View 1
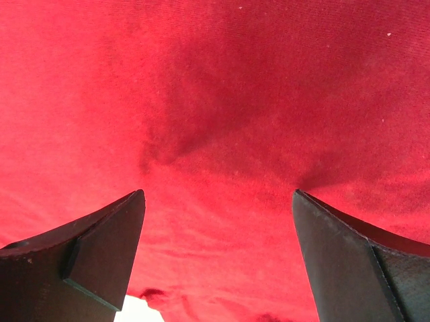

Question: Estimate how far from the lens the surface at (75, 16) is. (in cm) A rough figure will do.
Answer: From the look of it, the surface at (75, 16) is 11 cm from the camera.

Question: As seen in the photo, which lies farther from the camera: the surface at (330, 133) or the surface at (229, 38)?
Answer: Of the surface at (330, 133) and the surface at (229, 38), the one farther from the camera is the surface at (330, 133).

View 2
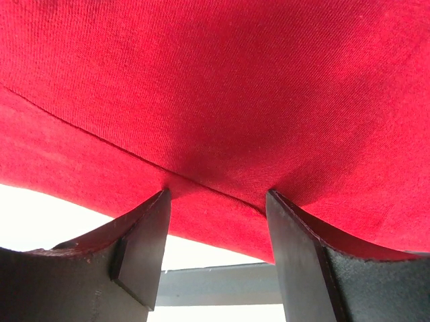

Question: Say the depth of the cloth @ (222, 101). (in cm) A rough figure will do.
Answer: In this image, the depth of the cloth @ (222, 101) is roughly 11 cm.

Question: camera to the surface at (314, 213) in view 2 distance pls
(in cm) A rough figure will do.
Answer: Relative to the camera, the surface at (314, 213) in view 2 sits at a depth of 15 cm.

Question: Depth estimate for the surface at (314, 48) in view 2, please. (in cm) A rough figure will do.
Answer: The camera is separated from the surface at (314, 48) in view 2 by 9 cm.

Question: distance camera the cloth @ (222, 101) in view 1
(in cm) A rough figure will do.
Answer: The range from the camera to the cloth @ (222, 101) in view 1 is 12 cm.

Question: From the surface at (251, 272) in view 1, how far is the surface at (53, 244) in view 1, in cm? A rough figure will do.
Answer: The surface at (251, 272) in view 1 and the surface at (53, 244) in view 1 are 19 cm apart.

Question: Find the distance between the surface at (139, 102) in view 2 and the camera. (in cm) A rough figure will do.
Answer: The surface at (139, 102) in view 2 is at a depth of 11 cm.

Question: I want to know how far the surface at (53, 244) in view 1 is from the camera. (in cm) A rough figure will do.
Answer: The surface at (53, 244) in view 1 lies at roughly 7 cm from the camera.

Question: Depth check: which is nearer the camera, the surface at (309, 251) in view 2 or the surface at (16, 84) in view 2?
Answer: Out of the surface at (309, 251) in view 2 and the surface at (16, 84) in view 2, closest to the camera is the surface at (309, 251) in view 2.

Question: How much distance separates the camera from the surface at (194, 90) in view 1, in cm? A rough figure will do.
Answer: In camera coordinates, the surface at (194, 90) in view 1 has a depth of 12 cm.

